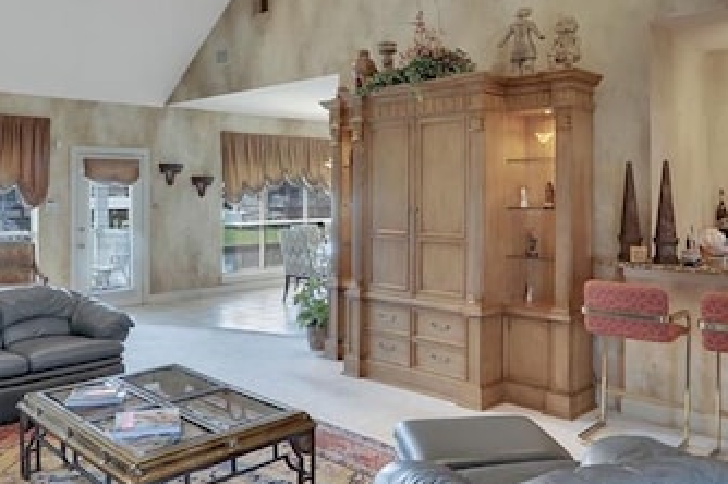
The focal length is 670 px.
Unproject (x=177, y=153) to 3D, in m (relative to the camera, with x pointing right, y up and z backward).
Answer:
(-2.63, 1.26, -9.40)

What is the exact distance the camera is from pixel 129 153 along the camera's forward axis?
8.90m

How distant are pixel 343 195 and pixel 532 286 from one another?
6.23ft

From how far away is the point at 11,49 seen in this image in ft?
23.1

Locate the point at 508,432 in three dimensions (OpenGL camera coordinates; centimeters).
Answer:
(60, -79, -287)

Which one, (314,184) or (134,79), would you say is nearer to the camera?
(134,79)

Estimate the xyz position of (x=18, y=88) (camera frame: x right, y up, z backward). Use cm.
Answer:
(-400, 179, -762)

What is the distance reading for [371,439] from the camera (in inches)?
169

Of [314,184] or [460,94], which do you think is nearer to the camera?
[460,94]

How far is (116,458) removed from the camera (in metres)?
2.82

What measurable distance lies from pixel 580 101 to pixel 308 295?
137 inches

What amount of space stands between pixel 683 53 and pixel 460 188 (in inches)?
76.3

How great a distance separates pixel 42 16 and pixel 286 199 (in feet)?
16.7

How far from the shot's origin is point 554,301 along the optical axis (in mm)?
5012

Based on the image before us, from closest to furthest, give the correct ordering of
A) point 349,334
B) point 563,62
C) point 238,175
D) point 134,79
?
point 563,62, point 349,334, point 134,79, point 238,175

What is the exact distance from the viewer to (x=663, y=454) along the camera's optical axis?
2080mm

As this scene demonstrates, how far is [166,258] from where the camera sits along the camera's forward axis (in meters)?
9.35

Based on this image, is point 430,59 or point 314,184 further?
point 314,184

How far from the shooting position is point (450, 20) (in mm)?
5629

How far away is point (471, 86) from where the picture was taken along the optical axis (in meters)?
4.84

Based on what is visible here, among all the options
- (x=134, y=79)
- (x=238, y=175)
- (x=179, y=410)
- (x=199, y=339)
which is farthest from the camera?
(x=238, y=175)

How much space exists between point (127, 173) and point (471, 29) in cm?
533

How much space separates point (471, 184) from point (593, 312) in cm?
124
